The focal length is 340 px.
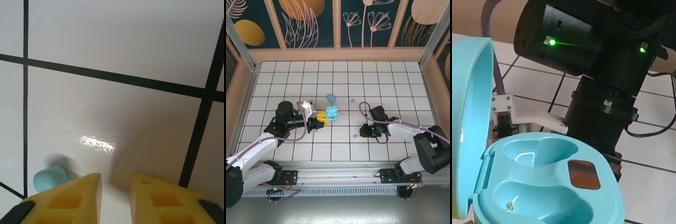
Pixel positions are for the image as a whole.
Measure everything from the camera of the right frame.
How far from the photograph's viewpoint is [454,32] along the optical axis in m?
0.794

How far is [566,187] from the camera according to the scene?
0.290 ft

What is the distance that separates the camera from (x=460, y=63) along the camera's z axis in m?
0.083

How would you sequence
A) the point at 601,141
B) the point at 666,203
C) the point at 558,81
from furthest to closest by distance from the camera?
1. the point at 558,81
2. the point at 666,203
3. the point at 601,141

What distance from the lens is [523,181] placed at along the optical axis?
0.300ft

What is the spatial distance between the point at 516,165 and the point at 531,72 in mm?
536

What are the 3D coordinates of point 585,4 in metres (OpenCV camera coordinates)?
(0.016, -0.083, 0.268)

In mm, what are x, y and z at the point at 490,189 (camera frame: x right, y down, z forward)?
(-19, 20, 86)

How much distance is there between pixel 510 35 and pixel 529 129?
19.71 inches

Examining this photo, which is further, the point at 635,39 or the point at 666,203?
the point at 666,203

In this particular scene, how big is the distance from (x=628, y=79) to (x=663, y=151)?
0.215 meters

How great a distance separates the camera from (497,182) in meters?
0.090

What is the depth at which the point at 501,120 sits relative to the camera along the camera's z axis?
1.017 feet

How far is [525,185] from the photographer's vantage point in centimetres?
9.0

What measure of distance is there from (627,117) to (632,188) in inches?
5.25

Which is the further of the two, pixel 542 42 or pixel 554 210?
pixel 542 42

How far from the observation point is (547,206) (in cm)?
8.9
